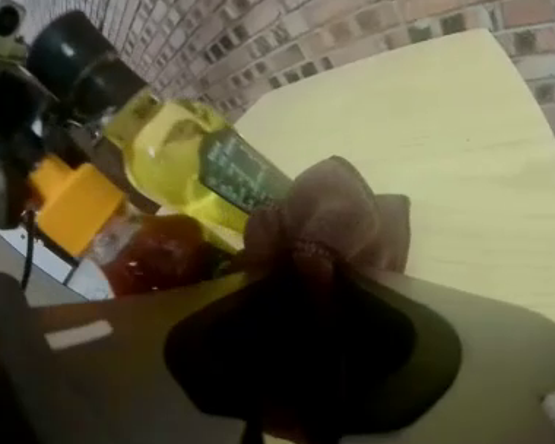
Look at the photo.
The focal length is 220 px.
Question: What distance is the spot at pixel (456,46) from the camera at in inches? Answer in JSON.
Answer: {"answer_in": 8.0}

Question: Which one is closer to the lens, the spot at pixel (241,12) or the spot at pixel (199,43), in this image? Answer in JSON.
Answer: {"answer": "spot at pixel (241,12)"}

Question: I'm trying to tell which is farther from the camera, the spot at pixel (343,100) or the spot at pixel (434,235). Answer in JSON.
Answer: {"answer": "spot at pixel (343,100)"}

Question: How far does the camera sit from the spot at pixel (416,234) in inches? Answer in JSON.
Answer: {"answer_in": 5.4}

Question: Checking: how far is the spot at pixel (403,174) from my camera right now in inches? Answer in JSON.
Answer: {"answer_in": 6.7}

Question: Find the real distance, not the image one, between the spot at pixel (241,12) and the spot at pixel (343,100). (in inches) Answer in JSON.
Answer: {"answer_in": 15.7}

